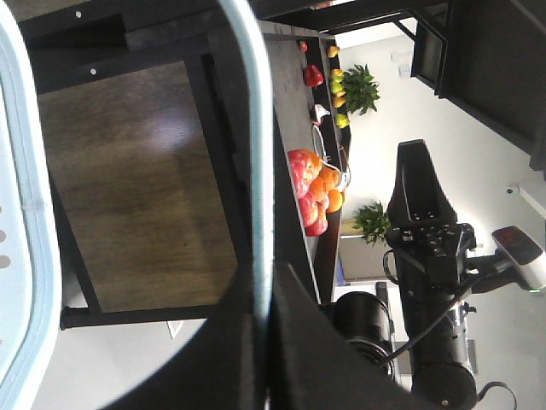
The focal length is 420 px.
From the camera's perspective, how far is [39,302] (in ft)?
0.792

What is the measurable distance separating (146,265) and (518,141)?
93.8 centimetres

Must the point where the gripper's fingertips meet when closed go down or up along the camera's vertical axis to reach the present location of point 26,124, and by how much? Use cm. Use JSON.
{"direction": "up", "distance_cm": 6.5}

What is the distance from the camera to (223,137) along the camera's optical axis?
36.21 inches

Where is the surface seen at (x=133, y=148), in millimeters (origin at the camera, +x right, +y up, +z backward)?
(-300, 95, -982)

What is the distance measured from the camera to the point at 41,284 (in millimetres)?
243

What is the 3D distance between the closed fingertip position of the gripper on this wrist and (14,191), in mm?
179

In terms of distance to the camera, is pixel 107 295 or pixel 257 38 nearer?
pixel 257 38

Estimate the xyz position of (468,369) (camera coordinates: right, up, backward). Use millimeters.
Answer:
(192, -168, -395)

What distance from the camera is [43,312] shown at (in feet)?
0.795

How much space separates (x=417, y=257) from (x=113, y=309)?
0.988 meters

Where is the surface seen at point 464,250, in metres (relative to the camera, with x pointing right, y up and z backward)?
(0.179, -0.055, -0.375)

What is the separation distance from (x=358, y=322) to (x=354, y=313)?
0.47 inches

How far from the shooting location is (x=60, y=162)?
1.039 m

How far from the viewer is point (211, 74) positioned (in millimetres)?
885

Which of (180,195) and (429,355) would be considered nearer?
(429,355)

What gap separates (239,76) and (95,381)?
108.6 centimetres

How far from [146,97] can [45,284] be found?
0.747 m

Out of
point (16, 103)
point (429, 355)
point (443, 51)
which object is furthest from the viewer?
point (443, 51)

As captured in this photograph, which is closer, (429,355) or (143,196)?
(429,355)

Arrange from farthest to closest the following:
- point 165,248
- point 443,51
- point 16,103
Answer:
point 443,51
point 165,248
point 16,103

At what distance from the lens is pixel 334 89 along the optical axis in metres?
2.651

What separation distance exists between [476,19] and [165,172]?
115.9cm

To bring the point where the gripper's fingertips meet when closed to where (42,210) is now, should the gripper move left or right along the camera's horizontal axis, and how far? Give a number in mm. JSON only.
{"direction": "left", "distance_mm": 124}

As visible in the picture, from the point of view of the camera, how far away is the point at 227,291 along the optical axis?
0.320 ft

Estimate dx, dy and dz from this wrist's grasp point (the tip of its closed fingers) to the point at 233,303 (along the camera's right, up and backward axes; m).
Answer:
(-0.007, 0.005, 0.029)

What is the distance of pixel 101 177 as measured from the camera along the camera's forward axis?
102.7 cm
